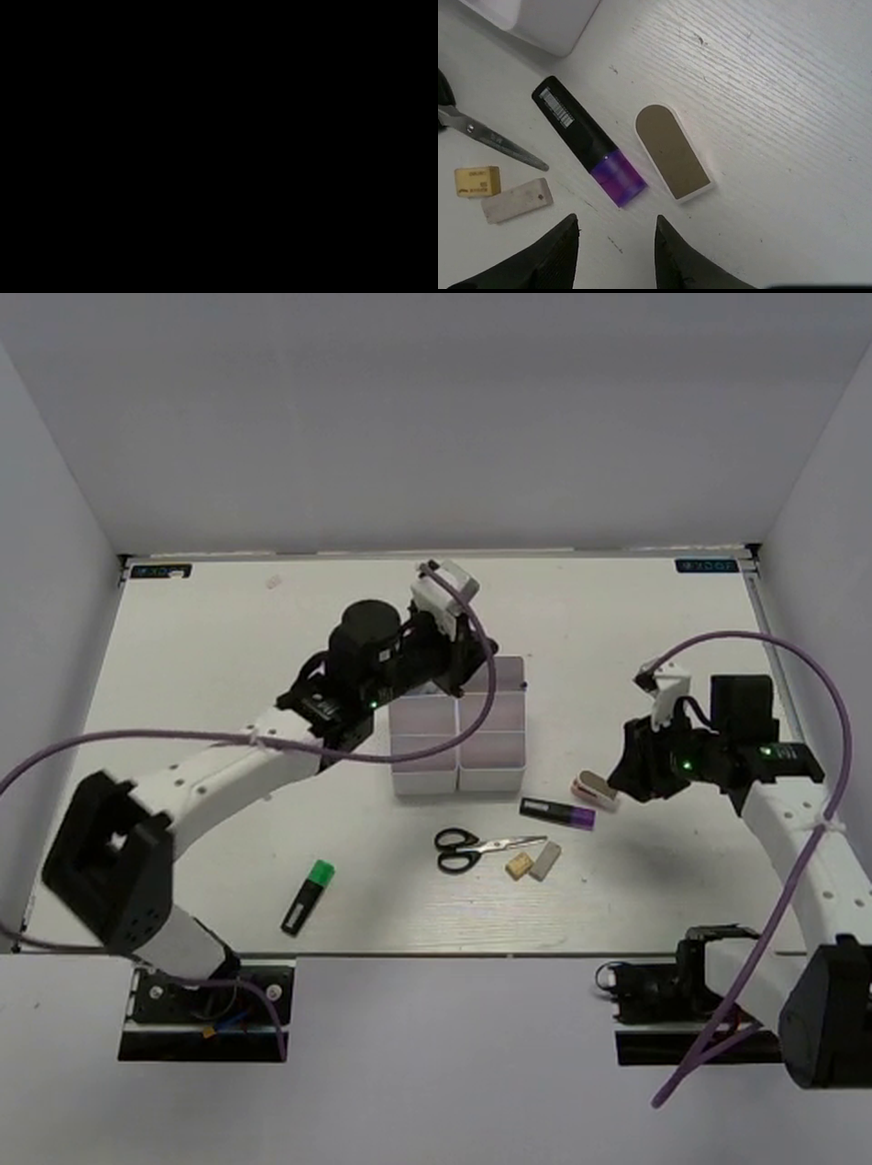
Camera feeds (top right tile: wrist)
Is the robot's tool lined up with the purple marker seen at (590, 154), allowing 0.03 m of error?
no
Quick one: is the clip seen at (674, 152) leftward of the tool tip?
no
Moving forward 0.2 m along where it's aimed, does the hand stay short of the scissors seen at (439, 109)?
no
